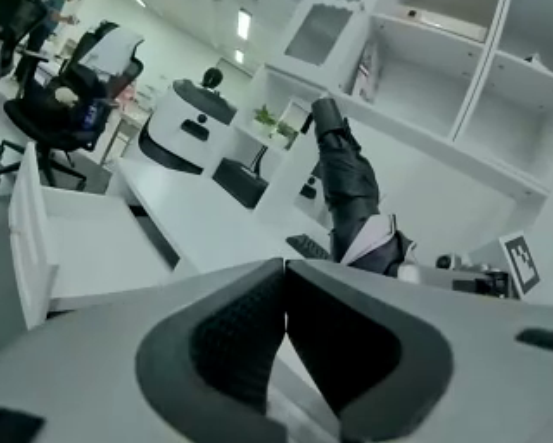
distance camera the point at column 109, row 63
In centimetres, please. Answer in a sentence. The distance between the camera and the point at column 109, row 63 comes out to 127.6 cm.
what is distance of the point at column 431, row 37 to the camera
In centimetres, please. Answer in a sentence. The estimated depth of the point at column 431, row 37 from the camera is 58.2 cm.
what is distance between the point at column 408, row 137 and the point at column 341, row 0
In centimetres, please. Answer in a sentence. Measured point to point, the point at column 408, row 137 and the point at column 341, row 0 are 53.4 cm apart.
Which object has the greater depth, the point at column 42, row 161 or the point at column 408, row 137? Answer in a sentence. Seen from the camera, of the point at column 42, row 161 and the point at column 408, row 137 the further one is the point at column 42, row 161.
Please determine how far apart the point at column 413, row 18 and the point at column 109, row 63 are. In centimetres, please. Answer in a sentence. Taking depth into account, the point at column 413, row 18 and the point at column 109, row 63 are 171.3 cm apart.
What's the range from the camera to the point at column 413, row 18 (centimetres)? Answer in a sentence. The distance between the camera and the point at column 413, row 18 comes out to 57.8 cm.
